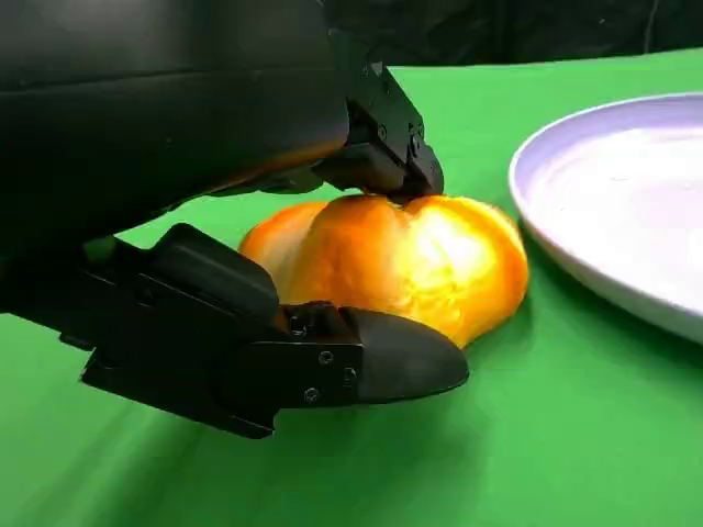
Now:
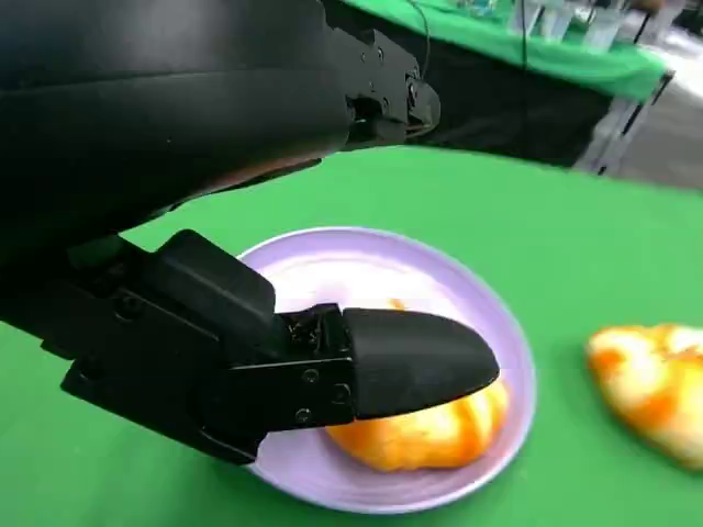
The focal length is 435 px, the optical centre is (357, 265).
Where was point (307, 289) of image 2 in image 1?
[620, 169]
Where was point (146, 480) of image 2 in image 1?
[496, 350]
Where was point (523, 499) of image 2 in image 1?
out of view
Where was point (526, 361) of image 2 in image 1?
out of view
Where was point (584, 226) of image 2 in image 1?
out of view
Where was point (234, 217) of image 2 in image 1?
[489, 131]
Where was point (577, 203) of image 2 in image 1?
out of view
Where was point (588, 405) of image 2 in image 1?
out of view
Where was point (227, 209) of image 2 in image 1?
[478, 126]
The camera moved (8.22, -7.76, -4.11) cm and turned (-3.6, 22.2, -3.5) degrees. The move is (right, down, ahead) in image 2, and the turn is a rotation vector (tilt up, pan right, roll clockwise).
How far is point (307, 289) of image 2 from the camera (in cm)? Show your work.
Same point in image 1: (620, 169)
Lens distortion: small
Without the rotation = (620, 169) rotated by (3.6, -22.2, 3.5) degrees = (433, 164)
Disparity in x = 433 - 307 = 126 px
Pixels from centre = 433 - 357 = 76 px
Depth = (focal length * move right - pixels from centre * move ahead) / disparity = (435 * 8.22 - 76 * (-4.11)) / 126 = (3575.7 - (-312.36)) / 126 = 3888.06 / 126 = 30.9 cm
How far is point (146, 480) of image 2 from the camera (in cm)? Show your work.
Same point in image 1: (496, 350)
Lens distortion: small
Without the rotation = (496, 350) rotated by (3.6, -22.2, 3.5) degrees = (318, 321)
Disparity in x = 318 - 146 = 172 px
Pixels from centre = 318 - 357 = -39 px
Depth = (focal length * move right - pixels from centre * move ahead) / disparity = (435 * 8.22 - (-39) * (-4.11)) / 172 = (3575.7 - 160.29) / 172 = 3415.41 / 172 = 19.9 cm
